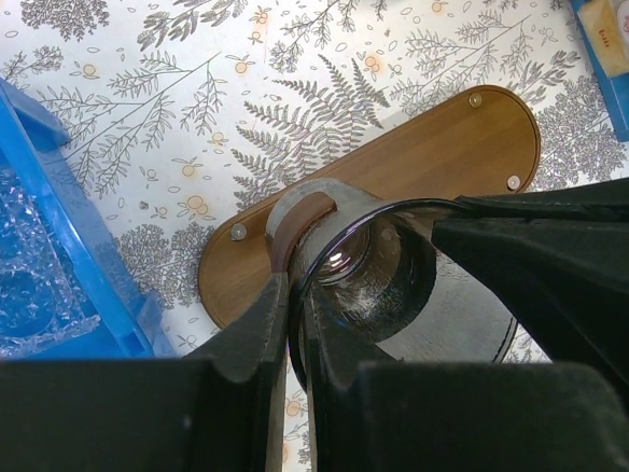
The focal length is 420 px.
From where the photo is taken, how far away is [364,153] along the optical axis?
320mm

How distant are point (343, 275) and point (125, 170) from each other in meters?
0.190

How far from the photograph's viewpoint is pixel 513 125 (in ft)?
1.161

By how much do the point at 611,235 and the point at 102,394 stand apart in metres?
0.104

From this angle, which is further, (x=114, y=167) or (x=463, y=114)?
(x=463, y=114)

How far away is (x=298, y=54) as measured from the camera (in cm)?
33.0

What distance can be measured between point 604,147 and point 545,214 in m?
0.379

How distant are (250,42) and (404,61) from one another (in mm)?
129

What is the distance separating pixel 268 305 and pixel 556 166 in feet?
1.265

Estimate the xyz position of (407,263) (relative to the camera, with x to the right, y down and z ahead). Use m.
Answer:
(0.042, 0.012, 0.193)

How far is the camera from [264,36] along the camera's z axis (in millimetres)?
322

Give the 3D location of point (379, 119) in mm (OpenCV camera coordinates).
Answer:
(54, -97, 351)

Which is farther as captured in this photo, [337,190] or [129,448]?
[337,190]

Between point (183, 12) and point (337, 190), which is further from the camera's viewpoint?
point (183, 12)

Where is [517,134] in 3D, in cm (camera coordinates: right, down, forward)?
(16.9, -8.5, 35.6)

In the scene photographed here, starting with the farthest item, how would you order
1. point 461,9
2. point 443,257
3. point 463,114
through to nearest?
1. point 461,9
2. point 463,114
3. point 443,257

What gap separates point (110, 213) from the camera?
301 mm

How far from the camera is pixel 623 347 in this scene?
0.102 m

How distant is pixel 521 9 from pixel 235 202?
0.309 meters

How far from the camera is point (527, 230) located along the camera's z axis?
114mm

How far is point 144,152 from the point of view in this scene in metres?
0.304

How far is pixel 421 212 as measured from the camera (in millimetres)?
153

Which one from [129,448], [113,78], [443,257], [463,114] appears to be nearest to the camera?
[129,448]
